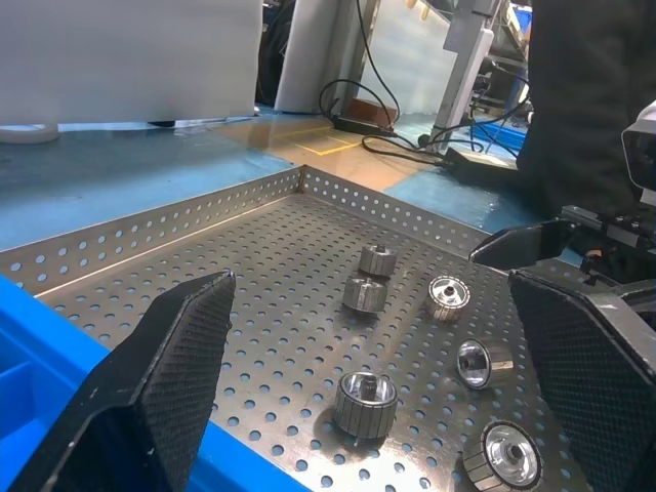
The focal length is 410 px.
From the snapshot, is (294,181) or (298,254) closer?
(298,254)

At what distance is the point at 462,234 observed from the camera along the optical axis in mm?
483

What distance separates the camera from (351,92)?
3.702ft

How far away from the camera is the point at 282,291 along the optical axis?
0.337 m

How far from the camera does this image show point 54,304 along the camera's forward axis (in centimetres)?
26.6

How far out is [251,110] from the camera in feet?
2.838

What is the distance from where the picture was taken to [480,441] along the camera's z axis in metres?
0.216

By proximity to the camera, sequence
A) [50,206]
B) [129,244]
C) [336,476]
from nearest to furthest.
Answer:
[336,476] < [129,244] < [50,206]

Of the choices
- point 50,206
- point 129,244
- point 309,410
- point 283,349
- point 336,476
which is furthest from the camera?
point 50,206

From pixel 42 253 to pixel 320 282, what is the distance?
20.9cm

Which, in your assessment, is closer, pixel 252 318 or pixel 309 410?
pixel 309 410

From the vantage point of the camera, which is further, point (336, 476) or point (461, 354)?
point (461, 354)

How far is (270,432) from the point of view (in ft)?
0.709

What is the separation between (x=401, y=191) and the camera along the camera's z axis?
66.6 centimetres

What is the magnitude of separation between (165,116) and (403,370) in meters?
0.598

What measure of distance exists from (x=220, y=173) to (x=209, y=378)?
1.637ft

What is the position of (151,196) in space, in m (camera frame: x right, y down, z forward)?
(-0.199, -0.055, 0.444)

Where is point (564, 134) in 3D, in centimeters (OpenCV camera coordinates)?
(35.4, -16.8, 60.6)

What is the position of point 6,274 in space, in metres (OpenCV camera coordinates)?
(-0.206, 0.018, 0.252)

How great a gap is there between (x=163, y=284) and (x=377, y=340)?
6.69 inches

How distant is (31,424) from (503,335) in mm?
332

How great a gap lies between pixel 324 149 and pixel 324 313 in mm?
539

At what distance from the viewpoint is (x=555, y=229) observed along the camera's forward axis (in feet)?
0.817
